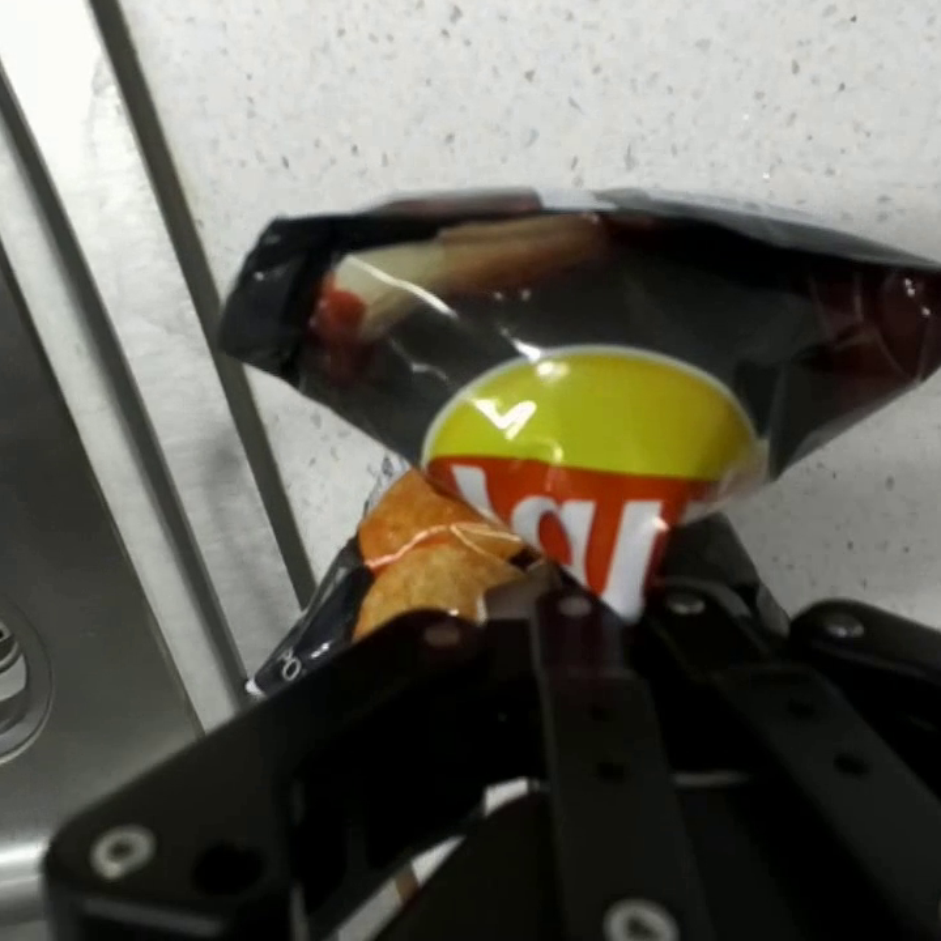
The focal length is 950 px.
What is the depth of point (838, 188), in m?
0.225
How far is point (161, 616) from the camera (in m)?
0.280
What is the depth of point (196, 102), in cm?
22.6
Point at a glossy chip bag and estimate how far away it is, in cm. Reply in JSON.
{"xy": [599, 350], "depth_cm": 12.5}
